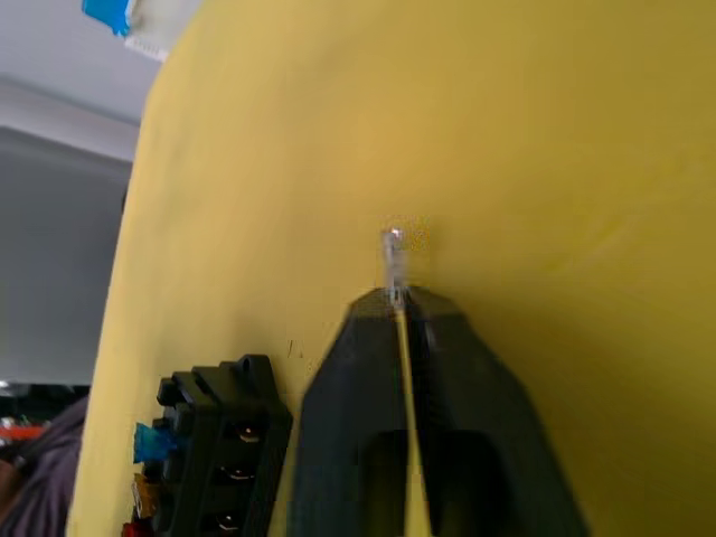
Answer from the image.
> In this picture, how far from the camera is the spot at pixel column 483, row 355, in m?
0.071 m
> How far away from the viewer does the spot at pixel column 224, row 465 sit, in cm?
12.8 cm
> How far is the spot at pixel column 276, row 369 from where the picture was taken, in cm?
14.5 cm
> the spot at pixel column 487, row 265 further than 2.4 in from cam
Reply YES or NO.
YES
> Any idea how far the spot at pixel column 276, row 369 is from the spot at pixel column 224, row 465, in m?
0.032 m
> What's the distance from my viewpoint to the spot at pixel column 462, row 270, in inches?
3.5 in
